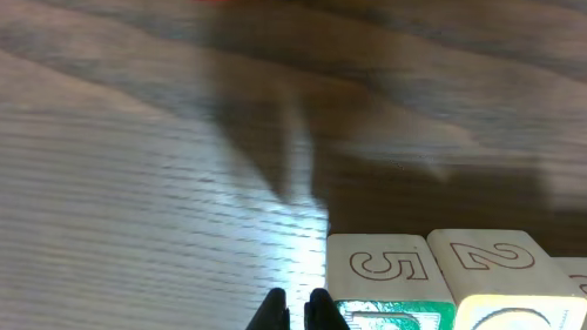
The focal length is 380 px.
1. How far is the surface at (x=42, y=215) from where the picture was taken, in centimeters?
12.1 centimeters
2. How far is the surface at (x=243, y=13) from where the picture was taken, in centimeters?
9.6 centimeters
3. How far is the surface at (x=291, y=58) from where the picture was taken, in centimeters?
10.0 centimeters
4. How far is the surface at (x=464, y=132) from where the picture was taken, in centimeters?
10.4 centimeters
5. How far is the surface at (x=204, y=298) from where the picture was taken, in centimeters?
13.0 centimeters
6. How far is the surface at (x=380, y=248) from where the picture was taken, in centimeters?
10.9 centimeters
